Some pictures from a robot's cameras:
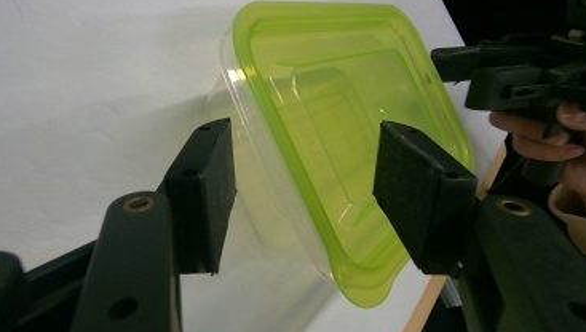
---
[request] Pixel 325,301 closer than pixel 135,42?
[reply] No
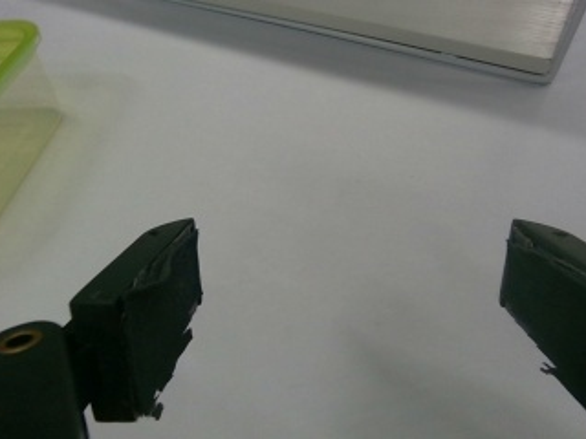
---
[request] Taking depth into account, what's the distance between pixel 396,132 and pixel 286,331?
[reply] I get 12.2 cm.
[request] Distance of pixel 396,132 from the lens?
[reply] 21.2 cm.
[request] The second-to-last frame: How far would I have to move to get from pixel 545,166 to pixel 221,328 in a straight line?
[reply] approx 27.8 cm
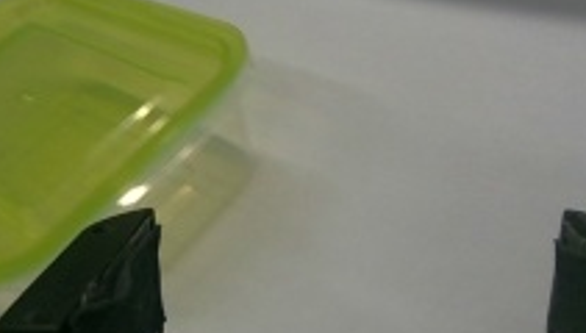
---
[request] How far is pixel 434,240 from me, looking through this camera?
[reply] That's 18.5 cm.
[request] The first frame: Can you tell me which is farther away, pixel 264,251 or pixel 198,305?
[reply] Pixel 264,251 is the more distant one.
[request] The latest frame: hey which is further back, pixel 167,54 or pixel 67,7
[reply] It's pixel 67,7.
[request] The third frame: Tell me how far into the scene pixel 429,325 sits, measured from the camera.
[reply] Pixel 429,325 sits about 16.7 cm away.
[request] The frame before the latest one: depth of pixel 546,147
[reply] I'd say 19.2 cm.
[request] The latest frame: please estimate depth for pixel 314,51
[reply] Looks like 26.6 cm.
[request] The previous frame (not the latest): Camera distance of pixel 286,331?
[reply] It's about 15.6 cm away.
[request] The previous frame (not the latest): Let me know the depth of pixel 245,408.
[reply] It's about 14.2 cm away.
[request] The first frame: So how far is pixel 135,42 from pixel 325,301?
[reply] roughly 14.4 cm
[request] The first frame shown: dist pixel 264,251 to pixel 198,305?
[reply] Roughly 3.7 cm.
